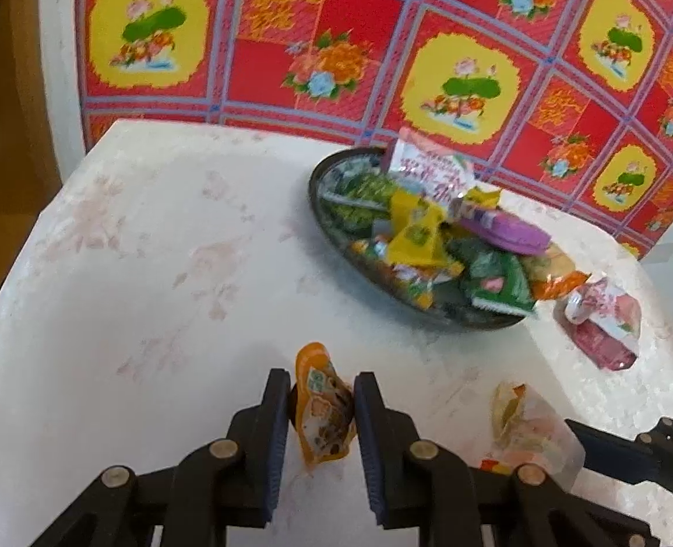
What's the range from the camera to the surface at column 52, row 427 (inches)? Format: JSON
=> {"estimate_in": 4.1}
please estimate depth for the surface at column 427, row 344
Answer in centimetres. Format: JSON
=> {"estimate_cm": 18.8}
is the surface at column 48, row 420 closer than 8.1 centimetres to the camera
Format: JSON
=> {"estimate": false}
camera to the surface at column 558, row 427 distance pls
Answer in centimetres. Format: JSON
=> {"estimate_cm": 11.4}
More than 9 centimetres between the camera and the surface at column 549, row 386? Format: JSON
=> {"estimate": true}
